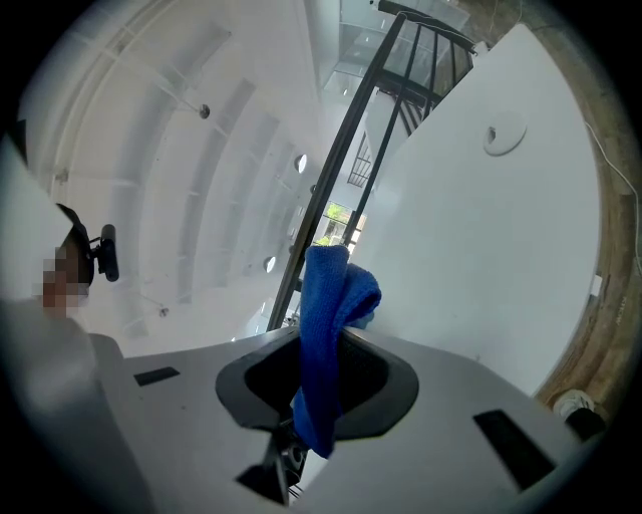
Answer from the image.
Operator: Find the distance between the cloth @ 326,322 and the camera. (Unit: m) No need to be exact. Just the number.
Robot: 0.09
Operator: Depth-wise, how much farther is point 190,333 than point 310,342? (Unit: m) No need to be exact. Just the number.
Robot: 2.81
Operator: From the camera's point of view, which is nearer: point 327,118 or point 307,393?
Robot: point 307,393
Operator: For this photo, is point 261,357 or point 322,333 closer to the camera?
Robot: point 261,357
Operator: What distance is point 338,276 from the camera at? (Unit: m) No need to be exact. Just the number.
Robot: 0.10
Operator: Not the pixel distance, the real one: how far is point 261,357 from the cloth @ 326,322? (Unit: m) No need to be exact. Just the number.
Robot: 0.04
